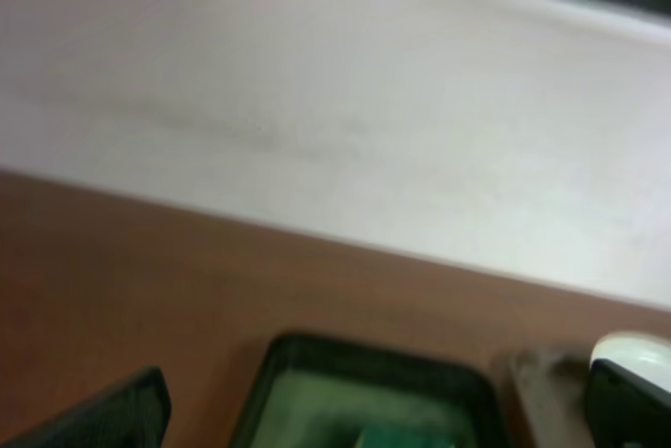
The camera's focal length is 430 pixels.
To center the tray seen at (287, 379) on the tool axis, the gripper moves 7.9 centimetres left and 19.4 centimetres down.
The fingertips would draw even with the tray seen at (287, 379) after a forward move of 19.8 centimetres.
